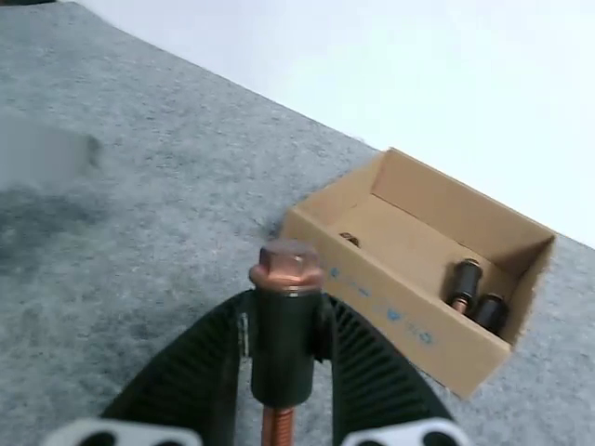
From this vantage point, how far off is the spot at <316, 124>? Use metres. 0.501 m
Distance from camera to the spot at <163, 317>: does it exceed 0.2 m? yes
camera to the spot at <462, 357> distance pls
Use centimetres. 23.2 cm
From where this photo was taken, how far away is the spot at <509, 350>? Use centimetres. 21.5 cm
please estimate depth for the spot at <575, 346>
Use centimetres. 30.1 cm
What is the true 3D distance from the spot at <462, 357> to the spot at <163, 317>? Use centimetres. 16.9 cm
